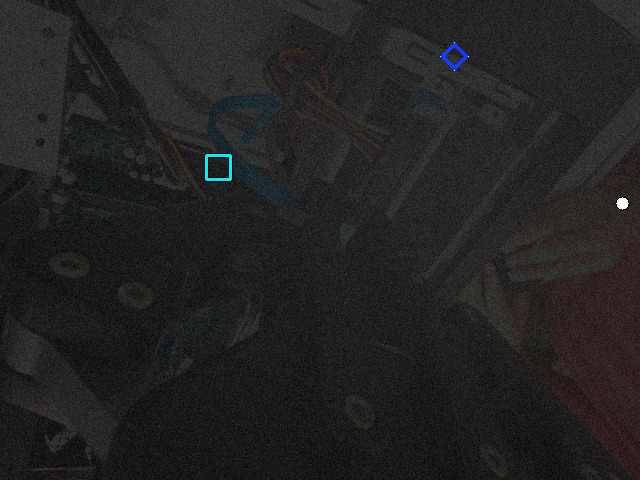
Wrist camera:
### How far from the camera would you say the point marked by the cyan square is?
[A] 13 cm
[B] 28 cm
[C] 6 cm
[B]

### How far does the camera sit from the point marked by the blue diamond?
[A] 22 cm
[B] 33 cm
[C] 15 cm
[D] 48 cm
[C]

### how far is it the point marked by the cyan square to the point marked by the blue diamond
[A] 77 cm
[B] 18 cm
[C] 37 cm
[B]

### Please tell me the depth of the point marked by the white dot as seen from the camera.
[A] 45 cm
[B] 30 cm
[A]

